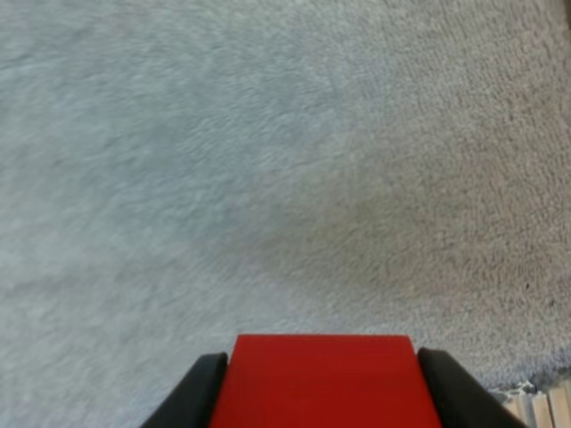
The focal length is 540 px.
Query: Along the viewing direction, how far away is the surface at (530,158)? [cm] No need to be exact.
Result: From the lens, the surface at (530,158) is about 22 centimeters away.
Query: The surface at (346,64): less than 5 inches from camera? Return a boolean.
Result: False
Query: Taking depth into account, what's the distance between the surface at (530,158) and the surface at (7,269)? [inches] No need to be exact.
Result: The direct distance between the surface at (530,158) and the surface at (7,269) works out to 9 inches.
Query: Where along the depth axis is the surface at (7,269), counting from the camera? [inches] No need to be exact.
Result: The surface at (7,269) has a depth from the camera of 9 inches.
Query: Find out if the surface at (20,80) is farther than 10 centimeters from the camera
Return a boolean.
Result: True
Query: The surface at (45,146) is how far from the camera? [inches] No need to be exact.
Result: In camera coordinates, the surface at (45,146) has a depth of 9 inches.
